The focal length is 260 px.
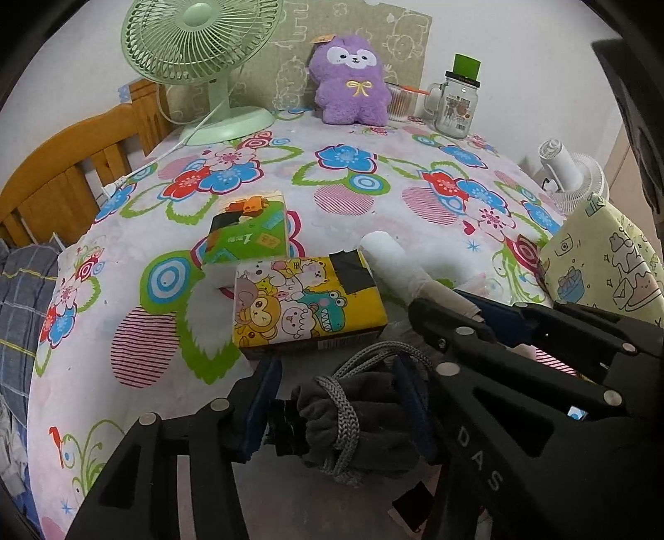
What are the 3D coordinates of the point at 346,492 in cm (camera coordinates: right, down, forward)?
(0.5, 9.2, 9.1)

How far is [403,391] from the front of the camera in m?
0.085

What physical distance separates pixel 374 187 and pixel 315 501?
0.255 meters

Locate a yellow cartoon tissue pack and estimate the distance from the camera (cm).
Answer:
(307, 303), 12.3 cm

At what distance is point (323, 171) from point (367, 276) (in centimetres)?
16.9

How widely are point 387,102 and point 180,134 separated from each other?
38.9 centimetres

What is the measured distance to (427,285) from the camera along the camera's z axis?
12.8 cm

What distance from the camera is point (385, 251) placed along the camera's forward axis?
0.508 feet

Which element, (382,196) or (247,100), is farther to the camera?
(247,100)

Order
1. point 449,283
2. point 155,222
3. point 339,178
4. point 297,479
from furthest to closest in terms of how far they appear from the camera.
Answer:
1. point 339,178
2. point 155,222
3. point 449,283
4. point 297,479

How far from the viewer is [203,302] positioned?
146 mm

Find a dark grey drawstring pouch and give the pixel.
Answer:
(361, 420)

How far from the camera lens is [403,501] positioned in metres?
0.082

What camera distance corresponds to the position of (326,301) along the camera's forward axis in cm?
12.4

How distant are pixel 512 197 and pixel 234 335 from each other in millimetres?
366

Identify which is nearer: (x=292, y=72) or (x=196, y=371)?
(x=196, y=371)

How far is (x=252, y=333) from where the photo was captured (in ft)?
0.370

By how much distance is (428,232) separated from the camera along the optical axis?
201 millimetres

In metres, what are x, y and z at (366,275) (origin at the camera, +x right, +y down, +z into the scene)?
(0.017, -0.008, 0.136)

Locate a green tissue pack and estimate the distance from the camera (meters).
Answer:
(249, 233), 0.149 meters

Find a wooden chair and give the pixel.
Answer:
[71, 170]

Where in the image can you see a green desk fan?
(203,58)
